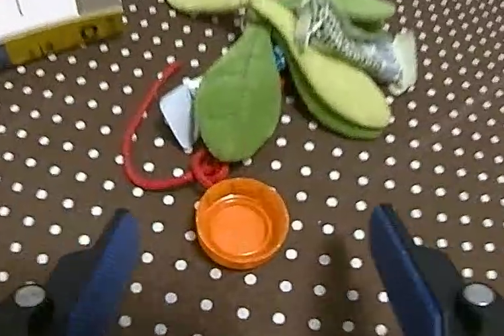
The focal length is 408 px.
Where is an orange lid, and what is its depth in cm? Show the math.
Location: (243, 221)
Endpoints: (195, 224), (290, 224)
Span in pixels = 290 − 195 = 95 px
Actual span ≈ 3.2 cm
Depth = focal length × actual span / span in pixels = 408 × 3.2 / 95 = 13.7 cm
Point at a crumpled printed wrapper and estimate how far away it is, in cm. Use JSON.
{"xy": [355, 45], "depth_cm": 18.0}
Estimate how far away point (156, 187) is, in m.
0.145
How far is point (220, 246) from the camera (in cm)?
13.1
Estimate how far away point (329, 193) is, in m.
0.153
